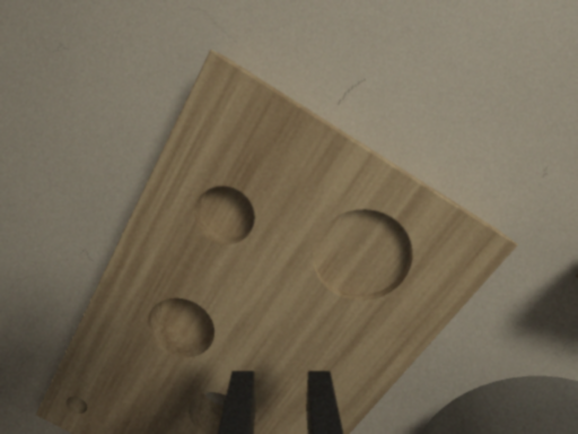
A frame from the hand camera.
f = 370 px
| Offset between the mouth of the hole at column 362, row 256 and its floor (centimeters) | 0.5 |
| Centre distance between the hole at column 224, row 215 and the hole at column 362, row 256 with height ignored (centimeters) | 5.4 |
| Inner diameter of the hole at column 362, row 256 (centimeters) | 3.7 |
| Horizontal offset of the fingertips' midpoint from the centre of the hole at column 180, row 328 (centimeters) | 4.5 |
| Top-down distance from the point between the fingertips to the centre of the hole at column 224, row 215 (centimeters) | 5.7 |
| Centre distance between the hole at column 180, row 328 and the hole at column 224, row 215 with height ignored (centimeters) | 5.5 |
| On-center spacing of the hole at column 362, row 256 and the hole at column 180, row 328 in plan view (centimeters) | 8.1 |
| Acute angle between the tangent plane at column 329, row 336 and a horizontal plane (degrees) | 0 |
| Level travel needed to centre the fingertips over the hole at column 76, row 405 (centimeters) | 10.9 |
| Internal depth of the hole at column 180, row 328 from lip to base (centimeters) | 1.4 |
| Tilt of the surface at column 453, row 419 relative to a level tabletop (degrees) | 83 |
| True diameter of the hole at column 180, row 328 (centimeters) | 2.9 |
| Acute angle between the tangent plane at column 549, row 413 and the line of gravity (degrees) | 6 |
